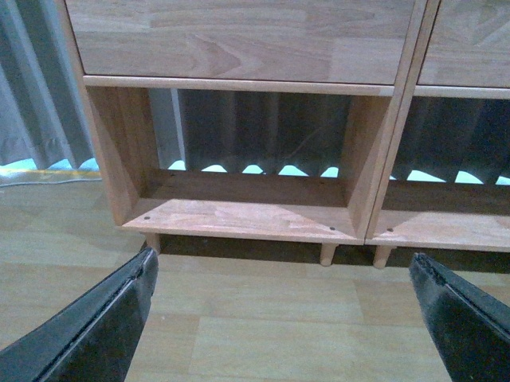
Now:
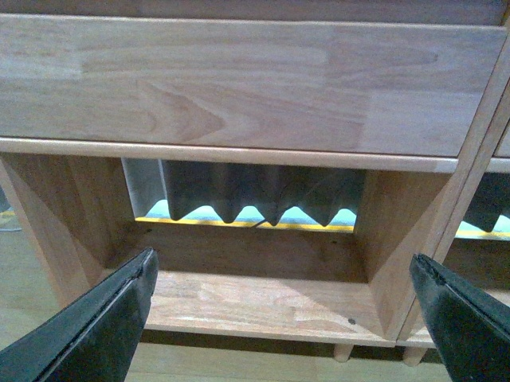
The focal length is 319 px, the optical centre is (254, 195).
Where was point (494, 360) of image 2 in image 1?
on the gripper
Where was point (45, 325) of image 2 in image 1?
on the gripper
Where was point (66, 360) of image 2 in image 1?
on the gripper
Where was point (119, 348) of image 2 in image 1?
on the gripper
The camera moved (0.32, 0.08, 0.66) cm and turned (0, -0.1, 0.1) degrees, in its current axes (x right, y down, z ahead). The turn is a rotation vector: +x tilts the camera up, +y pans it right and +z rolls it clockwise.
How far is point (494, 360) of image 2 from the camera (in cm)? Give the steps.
Same point in image 1: it moves with the camera, so can't triangulate
Depth ≈ 7.1 cm
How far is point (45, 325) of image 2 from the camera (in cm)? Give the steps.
Same point in image 1: it moves with the camera, so can't triangulate
Depth ≈ 6.8 cm
